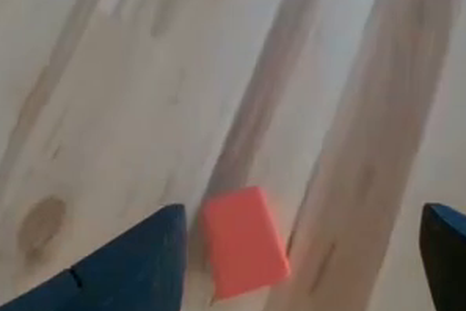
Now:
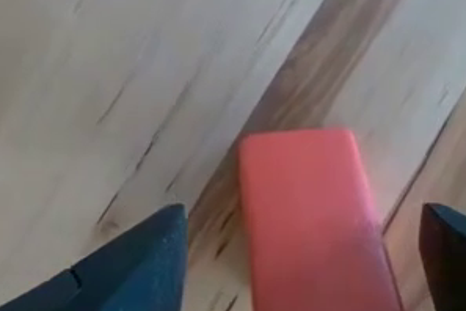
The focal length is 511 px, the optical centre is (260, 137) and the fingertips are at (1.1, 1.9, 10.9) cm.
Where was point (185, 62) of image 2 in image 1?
[165, 168]
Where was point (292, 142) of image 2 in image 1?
[227, 198]
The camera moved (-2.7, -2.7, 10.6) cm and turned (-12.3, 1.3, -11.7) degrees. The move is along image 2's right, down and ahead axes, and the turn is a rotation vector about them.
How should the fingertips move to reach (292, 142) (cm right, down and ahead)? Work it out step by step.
In image 1: (227, 198)
Lens distortion: small
With the camera's turn undone = (227, 198) rotated by (12.3, -1.3, 11.7) degrees = (215, 79)
Shift in x = 215 - 292 = -77 px
Pixels from centre = 215 - 260 = -45 px
Depth = (focal length * move right - pixels from centre * move ahead) / shift = (511 * (-2.7) - (-45) * 10.6) / (-77) = (-1379.7 - (-477)) / (-77) = -902.7 / (-77) = 11.7 cm
Right of the camera = (x - centre x) * depth / focal length = (292 - 260) * 11.7 / 511 = 0.7 cm
Down from the camera = (y - centre y) * depth / focal length = (142 - 137) * 11.7 / 511 = 0.1 cm
From the fingertips = (right, down, depth) - fingertips = (0.7, 0.1, 11.7) - (1.1, 1.9, 10.9) = (-0.4, -1.8, 0.8) cm
Would closing now pinch that exact spot? maybe
